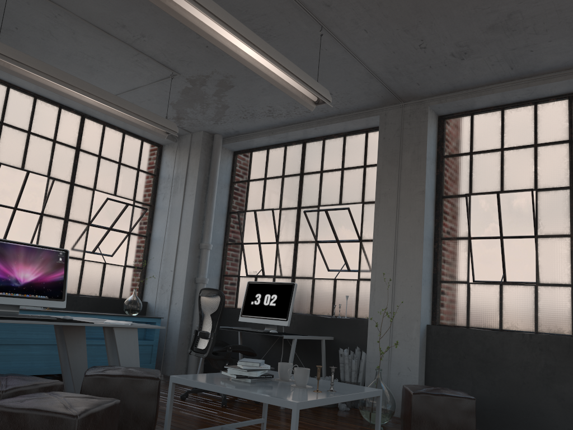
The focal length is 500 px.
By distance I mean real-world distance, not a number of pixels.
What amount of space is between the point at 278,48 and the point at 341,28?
67 cm

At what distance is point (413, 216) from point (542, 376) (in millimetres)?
1851

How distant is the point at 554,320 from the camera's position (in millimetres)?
4455

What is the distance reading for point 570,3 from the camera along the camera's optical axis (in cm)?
358

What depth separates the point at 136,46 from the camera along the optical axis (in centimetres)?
470

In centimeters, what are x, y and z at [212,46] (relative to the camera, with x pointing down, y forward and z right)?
(-169, 459, -69)

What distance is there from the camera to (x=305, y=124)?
6.18 metres

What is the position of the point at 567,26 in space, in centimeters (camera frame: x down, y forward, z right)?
(-157, 386, 219)

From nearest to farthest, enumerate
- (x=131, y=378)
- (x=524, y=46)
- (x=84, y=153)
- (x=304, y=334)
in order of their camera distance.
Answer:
(x=131, y=378) → (x=524, y=46) → (x=304, y=334) → (x=84, y=153)

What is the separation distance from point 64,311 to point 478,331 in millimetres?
4182

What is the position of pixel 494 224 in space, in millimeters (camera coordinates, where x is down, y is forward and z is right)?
(-45, 4872, 2047)

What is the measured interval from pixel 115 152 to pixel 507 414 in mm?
5503

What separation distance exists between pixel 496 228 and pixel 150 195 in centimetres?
460

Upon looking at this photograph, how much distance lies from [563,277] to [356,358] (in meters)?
2.11

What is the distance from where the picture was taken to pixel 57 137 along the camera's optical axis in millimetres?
6005

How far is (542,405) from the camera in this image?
13.9 feet

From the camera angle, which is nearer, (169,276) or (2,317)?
(2,317)

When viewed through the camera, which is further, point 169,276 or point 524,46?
point 169,276

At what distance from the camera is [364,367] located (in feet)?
16.8

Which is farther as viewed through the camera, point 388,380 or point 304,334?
point 304,334

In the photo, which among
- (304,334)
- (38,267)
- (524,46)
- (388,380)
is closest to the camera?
(38,267)

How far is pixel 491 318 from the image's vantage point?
4.77m

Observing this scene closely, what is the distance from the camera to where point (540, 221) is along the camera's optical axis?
184 inches
